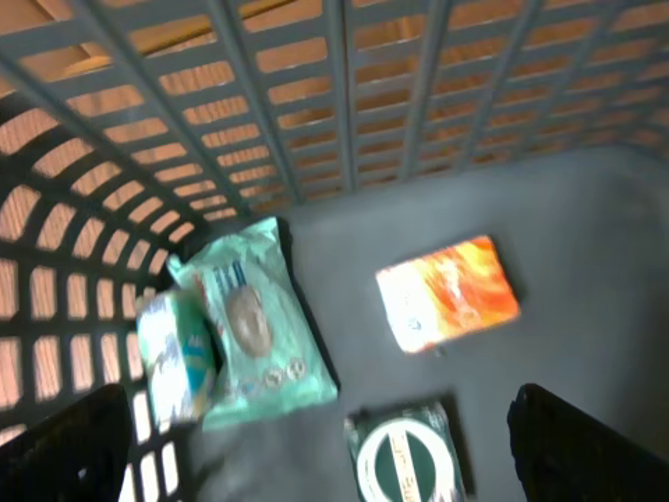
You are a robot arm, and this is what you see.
Prompt: Does a leftward translation of the gripper move it away from the orange tissue pack near [448, 297]? Reply YES or NO.
Response: YES

Prompt: Determine whether the gripper fingers lie to the left or right of the packet near [275, 381] in image coordinates.
Response: right

Prompt: Would a 0.33 metres advance of the gripper leave its fingertips short of the spot where they're even with the orange tissue pack near [448, 297]? Reply YES or NO.
Response: NO

